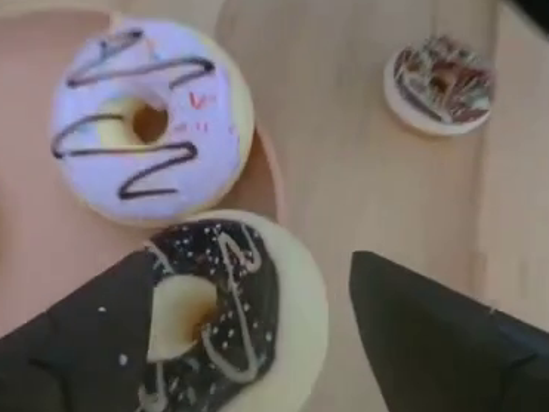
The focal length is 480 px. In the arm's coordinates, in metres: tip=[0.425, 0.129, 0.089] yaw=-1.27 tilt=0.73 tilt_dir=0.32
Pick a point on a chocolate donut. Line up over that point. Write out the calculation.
Chocolate donut: pixel (210, 248)
Going straight down, the gripper lands at: (254, 290)
Gap right in the image ~ -0.012 m
Gap up in the image ~ 0.012 m
Image right, in the arm's axes = (cos(yaw), sin(yaw)) = (cos(-1.27), sin(-1.27)) = (0.296, -0.955)
Image up, in the arm's axes = (-sin(yaw), cos(yaw)) = (0.955, 0.296)
Move = gap right * image right + gap up * image up = -0.012 * (0.296, -0.955) + 0.012 * (0.955, 0.296) = (0.008, 0.015) m
Goal = tip + move = (0.425, 0.129) + (0.008, 0.015) = (0.433, 0.144) m
Length of the move = sqrt(0.008**2 + 0.015**2) = 0.017 m
Lined up already (within 0.02 m)? 0.017 < 0.02, so yes
